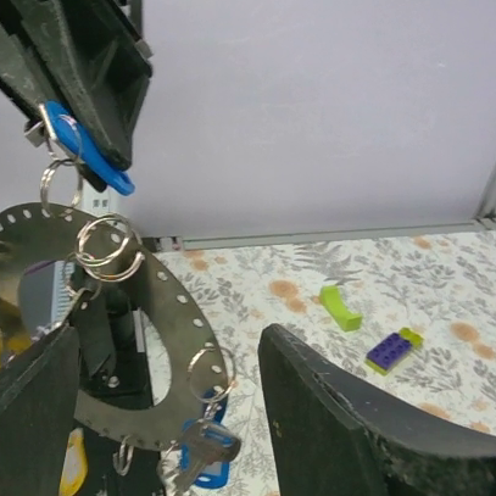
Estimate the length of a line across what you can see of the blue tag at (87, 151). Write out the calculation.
Physical span ≈ 4.7 cm
Opposite edges: (44, 108), (130, 194)
Apparent span = √((130 − 44)² + (194 − 108)²) = 122 px
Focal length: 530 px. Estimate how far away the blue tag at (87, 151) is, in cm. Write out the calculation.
Distance = focal length × physical span ÷ apparent span = 530 × 4.7 ÷ 122 = 20.4 cm
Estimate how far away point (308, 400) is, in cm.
9.5
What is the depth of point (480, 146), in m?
0.98
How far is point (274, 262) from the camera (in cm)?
88.6
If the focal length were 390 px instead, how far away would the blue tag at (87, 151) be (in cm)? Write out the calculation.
Distance = focal length × physical span ÷ apparent span = 390 × 4.7 ÷ 122 = 15.0 cm
